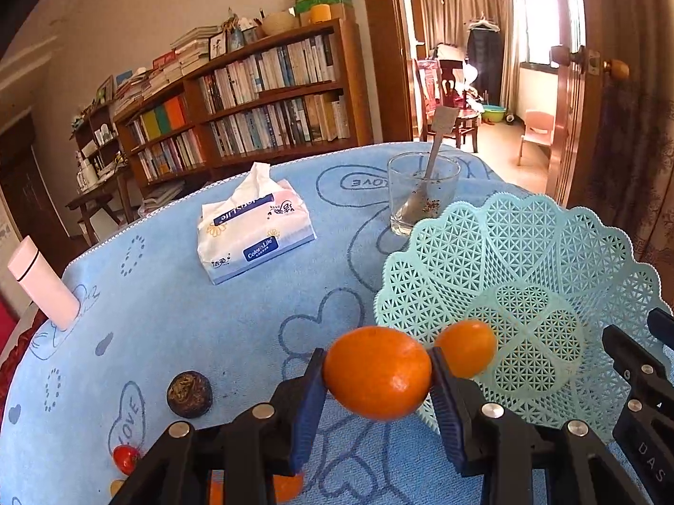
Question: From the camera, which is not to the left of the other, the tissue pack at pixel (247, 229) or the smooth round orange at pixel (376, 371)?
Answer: The smooth round orange.

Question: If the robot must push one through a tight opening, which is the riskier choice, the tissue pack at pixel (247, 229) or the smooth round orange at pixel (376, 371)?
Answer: The tissue pack.

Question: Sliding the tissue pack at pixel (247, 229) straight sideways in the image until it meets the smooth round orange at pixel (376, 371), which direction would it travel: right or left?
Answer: Right.

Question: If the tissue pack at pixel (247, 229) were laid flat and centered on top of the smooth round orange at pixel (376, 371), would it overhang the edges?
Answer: Yes.

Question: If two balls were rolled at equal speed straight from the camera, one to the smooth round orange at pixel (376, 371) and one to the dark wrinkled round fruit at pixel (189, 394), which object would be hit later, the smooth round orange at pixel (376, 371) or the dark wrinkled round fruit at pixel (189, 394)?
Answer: The dark wrinkled round fruit.

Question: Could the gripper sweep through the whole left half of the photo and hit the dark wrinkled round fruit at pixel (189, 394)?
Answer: Yes.

